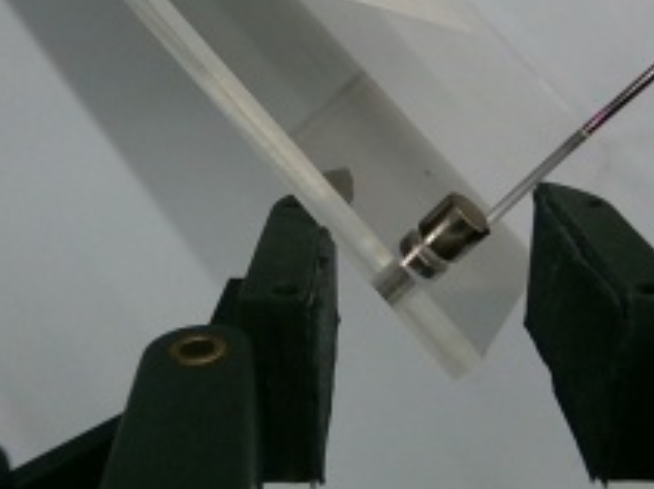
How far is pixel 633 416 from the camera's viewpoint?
0.076 m

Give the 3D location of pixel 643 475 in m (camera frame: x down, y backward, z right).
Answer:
(0.027, -0.078, 0.037)

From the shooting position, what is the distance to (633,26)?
34.5 cm

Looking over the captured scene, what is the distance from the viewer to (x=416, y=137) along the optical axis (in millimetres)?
261

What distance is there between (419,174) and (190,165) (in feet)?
0.279

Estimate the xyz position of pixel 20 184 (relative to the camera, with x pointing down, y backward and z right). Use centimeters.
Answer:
(-1.8, -20.7, -9.1)

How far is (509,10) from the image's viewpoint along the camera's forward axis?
31.5cm

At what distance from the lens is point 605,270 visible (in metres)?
0.077

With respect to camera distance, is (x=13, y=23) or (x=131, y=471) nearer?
(x=131, y=471)

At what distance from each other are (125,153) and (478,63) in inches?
6.25

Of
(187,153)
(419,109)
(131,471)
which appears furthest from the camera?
(419,109)

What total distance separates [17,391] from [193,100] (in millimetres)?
109

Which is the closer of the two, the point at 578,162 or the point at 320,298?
the point at 320,298

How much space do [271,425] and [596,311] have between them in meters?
0.040

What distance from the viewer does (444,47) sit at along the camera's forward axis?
11.38 inches

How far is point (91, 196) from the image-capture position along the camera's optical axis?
0.695ft

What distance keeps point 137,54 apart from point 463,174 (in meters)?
0.128

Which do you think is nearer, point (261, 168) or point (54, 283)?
point (54, 283)

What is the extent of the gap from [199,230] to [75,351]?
0.051m

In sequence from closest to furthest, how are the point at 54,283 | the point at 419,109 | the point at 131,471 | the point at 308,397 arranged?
the point at 131,471, the point at 308,397, the point at 54,283, the point at 419,109

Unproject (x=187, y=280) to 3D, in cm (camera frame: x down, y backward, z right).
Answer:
(1.0, -21.0, -4.2)

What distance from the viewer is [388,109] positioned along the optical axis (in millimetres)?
263

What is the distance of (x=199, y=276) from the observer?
211mm
